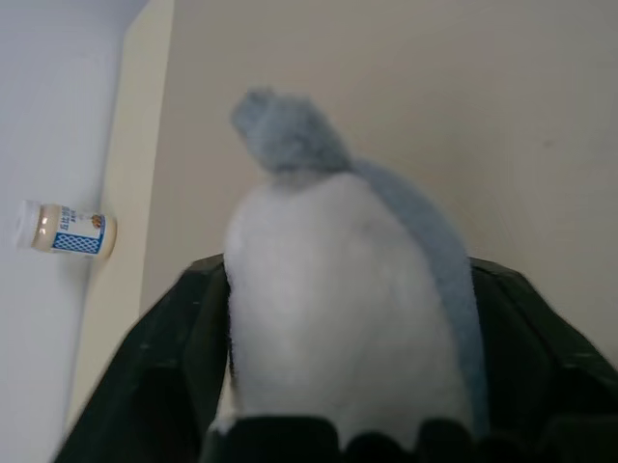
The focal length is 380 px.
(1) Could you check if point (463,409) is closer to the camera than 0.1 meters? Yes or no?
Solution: Yes
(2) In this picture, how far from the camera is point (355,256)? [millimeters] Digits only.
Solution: 71
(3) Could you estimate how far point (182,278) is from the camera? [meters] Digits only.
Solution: 0.078
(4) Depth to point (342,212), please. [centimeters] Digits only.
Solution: 7.3
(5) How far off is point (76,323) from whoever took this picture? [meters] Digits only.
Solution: 0.574
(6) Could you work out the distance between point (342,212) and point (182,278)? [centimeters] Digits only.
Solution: 3.5
